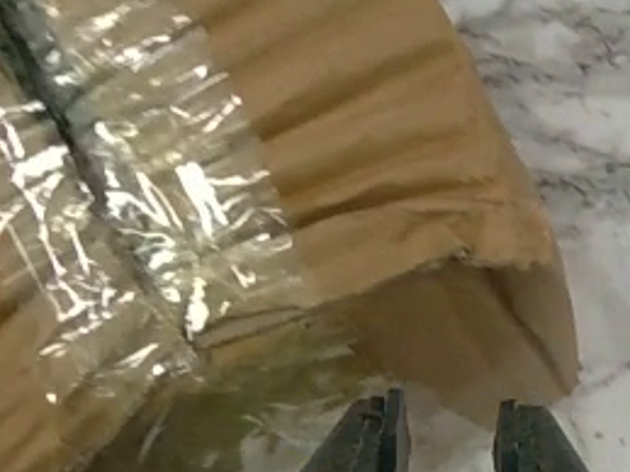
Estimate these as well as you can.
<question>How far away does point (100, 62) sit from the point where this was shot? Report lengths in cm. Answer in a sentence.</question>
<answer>It's 19.7 cm away.</answer>
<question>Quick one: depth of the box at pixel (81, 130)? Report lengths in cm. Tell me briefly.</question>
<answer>19.5 cm, roughly.</answer>
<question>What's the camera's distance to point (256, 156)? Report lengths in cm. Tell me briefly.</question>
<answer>Depth: 18.5 cm.</answer>
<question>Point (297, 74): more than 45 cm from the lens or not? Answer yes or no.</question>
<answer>no</answer>
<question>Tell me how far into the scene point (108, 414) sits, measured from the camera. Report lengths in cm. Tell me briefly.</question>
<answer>18.3 cm.</answer>
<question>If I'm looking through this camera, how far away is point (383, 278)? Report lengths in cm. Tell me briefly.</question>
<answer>About 17.4 cm from the camera.</answer>
